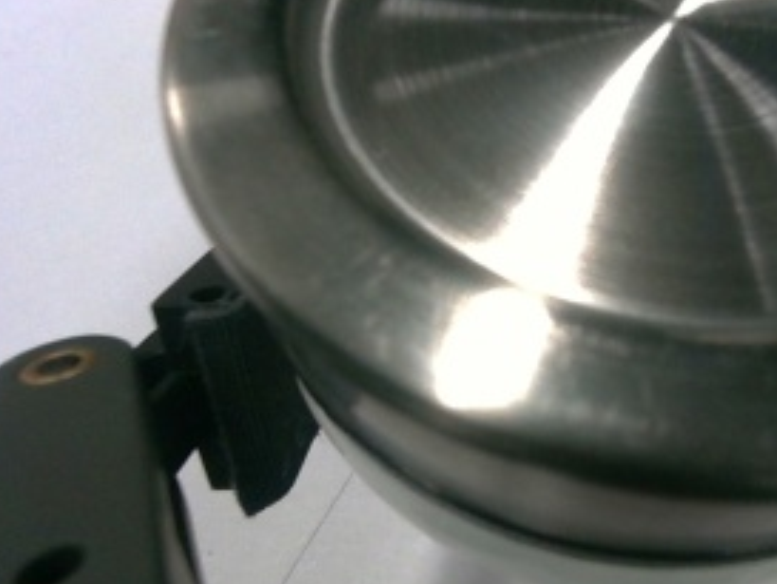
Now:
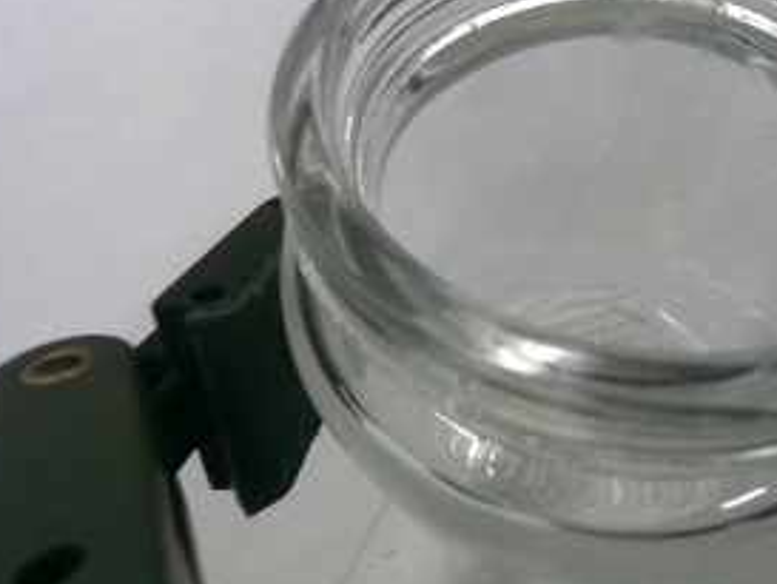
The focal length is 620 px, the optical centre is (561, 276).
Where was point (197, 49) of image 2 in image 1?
[144, 28]
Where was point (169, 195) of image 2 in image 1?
[101, 188]
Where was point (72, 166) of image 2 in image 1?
out of view
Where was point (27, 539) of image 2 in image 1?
on the gripper
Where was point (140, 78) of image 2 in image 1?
[80, 58]
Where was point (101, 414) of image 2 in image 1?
on the gripper
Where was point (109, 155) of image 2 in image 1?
[39, 142]
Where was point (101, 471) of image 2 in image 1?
on the gripper
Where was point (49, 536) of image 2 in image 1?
on the gripper
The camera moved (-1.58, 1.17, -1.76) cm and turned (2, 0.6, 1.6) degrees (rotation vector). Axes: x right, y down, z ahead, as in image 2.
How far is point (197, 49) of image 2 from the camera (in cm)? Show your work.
Match in image 1: (144, 28)
Lens distortion: small
Without the rotation = (144, 28) rotated by (-2, -0.6, -1.6) degrees = (134, 63)
Disparity in x = 134 − 197 = -63 px
Pixels from centre = 134 − 561 = -427 px
Depth = (focal length × move right − pixels from centre × move ahead) ÷ disparity = (620 × (-1.58) − (-427) × (-1.76)) ÷ (-63) = (-979.6 − 751.52) ÷ (-63) = -1731.12 ÷ (-63) = 27.5 cm
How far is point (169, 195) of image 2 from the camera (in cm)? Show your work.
Match in image 1: (101, 188)
Lens distortion: small
Without the rotation = (101, 188) rotated by (-2, -0.6, -1.6) degrees = (91, 222)
Disparity in x = 91 − 169 = -78 px
Pixels from centre = 91 − 561 = -470 px
Depth = (focal length × move right − pixels from centre × move ahead) ÷ disparity = (620 × (-1.58) − (-470) × (-1.76)) ÷ (-78) = (-979.6 − 827.2) ÷ (-78) = -1806.8 ÷ (-78) = 23.2 cm
